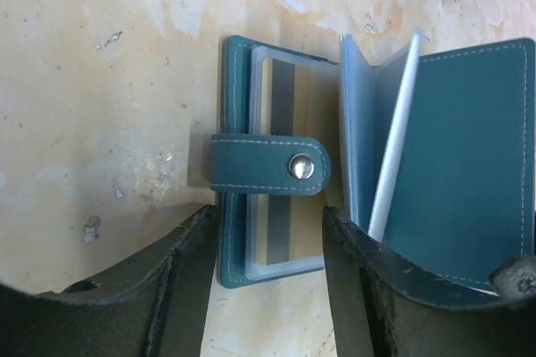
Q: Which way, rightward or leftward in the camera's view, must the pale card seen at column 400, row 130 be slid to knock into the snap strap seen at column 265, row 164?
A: leftward
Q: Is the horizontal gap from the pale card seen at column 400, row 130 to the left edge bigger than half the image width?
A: yes
